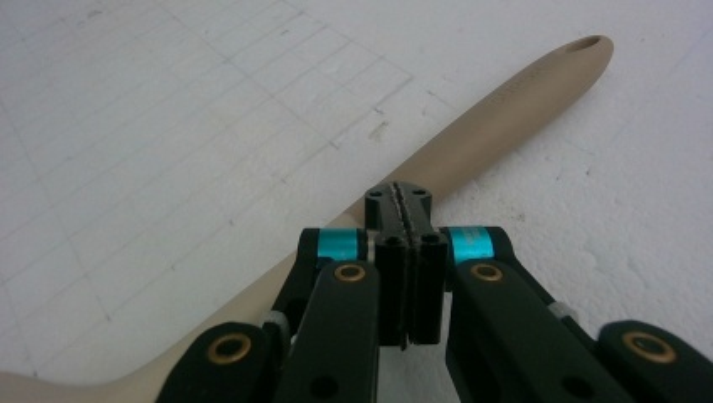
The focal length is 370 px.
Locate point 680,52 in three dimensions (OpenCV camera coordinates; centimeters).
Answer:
(12.9, -5.9, 14.5)

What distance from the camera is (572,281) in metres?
0.10

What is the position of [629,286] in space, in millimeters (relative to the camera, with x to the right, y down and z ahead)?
(77, 24, 102)

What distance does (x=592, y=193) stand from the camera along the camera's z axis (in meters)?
0.12

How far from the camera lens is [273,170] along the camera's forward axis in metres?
0.14

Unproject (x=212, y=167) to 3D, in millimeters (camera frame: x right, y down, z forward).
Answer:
(-56, -13, 143)

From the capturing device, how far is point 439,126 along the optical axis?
14.0 centimetres

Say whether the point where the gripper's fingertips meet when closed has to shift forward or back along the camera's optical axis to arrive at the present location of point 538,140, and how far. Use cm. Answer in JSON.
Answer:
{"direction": "forward", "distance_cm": 1.9}

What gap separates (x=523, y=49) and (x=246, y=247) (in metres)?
0.14

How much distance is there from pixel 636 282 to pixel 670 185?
0.125 ft

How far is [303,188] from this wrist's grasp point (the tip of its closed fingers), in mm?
36

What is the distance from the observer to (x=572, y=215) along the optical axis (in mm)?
115

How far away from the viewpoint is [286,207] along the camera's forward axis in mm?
129

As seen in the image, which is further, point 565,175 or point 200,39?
point 200,39

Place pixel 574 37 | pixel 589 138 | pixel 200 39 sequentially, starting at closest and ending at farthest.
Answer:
1. pixel 589 138
2. pixel 574 37
3. pixel 200 39

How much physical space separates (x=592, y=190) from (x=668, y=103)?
5.2cm

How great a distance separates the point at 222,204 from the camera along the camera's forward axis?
0.13 m

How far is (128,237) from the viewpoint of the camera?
131 mm

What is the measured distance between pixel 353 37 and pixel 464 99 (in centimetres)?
6.5

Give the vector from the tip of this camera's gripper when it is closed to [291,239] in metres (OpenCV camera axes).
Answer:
(-0.030, 0.006, 0.010)

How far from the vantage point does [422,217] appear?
78 mm

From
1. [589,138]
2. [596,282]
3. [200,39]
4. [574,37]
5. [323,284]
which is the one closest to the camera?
[323,284]

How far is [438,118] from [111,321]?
133 millimetres

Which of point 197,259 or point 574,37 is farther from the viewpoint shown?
point 574,37

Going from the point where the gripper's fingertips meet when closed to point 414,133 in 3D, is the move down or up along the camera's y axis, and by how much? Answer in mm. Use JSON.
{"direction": "up", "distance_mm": 32}

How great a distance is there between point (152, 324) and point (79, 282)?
3.4 centimetres
